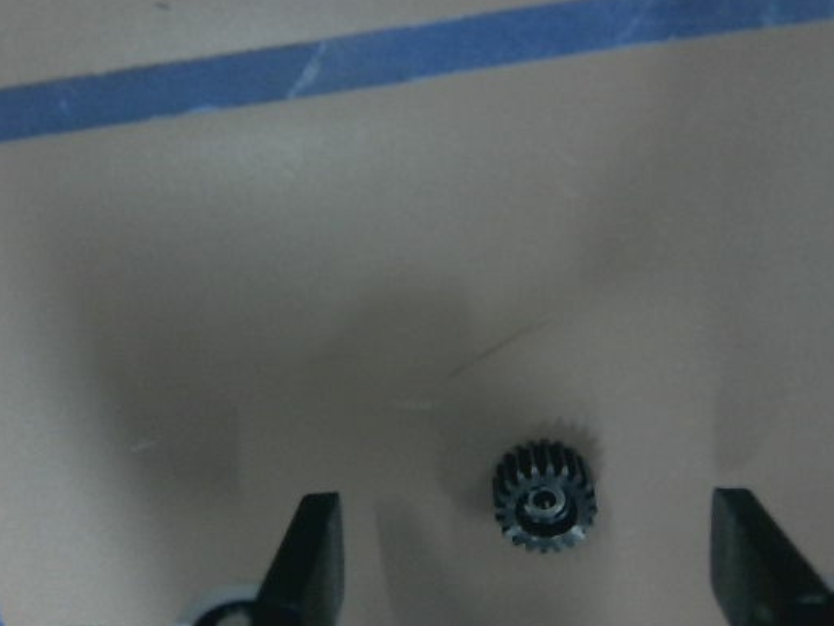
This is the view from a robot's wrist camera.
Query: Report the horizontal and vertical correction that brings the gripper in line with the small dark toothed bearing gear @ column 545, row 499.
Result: 0.5 centimeters to the right / 0.3 centimeters up
